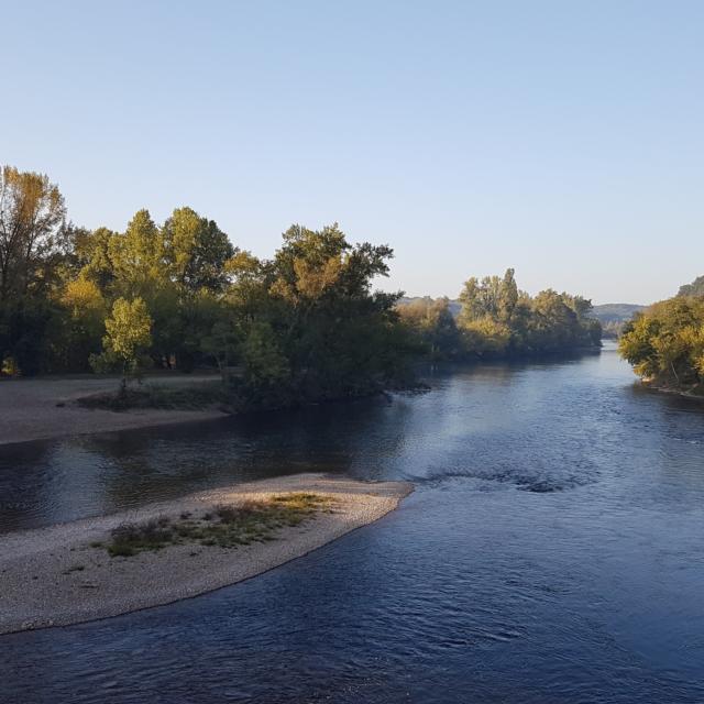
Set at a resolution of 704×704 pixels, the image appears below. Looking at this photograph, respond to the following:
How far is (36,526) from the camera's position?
32.6m

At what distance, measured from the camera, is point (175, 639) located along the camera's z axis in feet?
71.5

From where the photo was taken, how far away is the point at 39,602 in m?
23.5

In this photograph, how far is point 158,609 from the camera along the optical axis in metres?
24.1

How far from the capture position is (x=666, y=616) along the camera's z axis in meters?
24.4

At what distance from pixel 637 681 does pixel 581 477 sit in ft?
90.6

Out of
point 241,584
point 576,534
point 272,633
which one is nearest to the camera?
point 272,633

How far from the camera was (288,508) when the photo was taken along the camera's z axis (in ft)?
119

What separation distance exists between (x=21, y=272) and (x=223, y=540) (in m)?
62.4

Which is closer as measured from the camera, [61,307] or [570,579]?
[570,579]

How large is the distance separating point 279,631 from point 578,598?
12.2 meters

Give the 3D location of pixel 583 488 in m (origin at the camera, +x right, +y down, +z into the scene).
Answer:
(15.90, 9.40, 43.25)

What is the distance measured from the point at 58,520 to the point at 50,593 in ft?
34.3

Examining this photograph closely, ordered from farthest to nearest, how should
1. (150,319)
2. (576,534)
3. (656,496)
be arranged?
1. (150,319)
2. (656,496)
3. (576,534)

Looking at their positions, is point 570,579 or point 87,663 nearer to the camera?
point 87,663

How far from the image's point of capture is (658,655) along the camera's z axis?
21641mm

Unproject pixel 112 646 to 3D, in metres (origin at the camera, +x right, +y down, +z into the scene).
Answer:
(-8.04, 9.88, 21.16)

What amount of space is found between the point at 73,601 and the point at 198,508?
12.0m

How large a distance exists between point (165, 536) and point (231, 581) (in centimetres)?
525

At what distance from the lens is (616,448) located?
5778 cm

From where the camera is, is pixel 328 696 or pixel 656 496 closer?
pixel 328 696

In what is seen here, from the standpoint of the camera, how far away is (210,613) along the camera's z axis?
23953mm

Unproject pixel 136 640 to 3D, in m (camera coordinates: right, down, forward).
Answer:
(-7.38, 9.91, 21.61)
